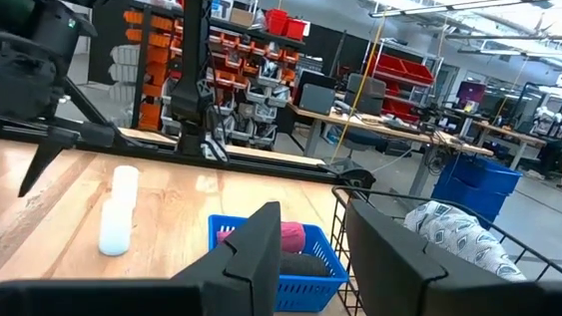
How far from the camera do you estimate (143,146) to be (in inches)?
26.18

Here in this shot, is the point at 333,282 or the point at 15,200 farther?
the point at 15,200

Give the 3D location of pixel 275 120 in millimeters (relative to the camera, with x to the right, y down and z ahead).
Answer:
(-44, -286, 2431)

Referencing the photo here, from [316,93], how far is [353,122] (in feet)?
1.19

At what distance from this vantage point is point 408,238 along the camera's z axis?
0.247 feet

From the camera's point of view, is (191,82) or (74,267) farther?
(191,82)

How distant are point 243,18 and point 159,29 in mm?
658

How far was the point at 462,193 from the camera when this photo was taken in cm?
284.2

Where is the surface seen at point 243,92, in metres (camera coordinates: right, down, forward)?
(-0.275, -0.480, 2.346)

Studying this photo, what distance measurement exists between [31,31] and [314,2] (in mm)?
4737

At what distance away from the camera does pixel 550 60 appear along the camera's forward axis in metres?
4.62

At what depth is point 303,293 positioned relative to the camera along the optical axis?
352 mm

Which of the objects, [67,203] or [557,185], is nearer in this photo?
[67,203]

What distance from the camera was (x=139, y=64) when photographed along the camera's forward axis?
2.34m

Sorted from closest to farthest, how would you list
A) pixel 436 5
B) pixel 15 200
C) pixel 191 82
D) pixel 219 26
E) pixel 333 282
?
pixel 333 282 → pixel 15 200 → pixel 191 82 → pixel 219 26 → pixel 436 5

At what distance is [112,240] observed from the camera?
379 millimetres

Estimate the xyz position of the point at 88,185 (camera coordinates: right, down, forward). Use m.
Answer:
(-0.310, 0.045, 0.517)

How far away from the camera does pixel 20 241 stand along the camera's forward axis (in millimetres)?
370

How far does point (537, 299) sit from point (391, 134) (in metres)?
2.61

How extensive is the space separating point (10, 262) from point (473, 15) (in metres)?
5.52

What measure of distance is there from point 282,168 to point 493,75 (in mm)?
5359

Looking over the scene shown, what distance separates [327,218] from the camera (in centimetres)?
61.6

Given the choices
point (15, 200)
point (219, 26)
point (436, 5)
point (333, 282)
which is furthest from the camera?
point (436, 5)
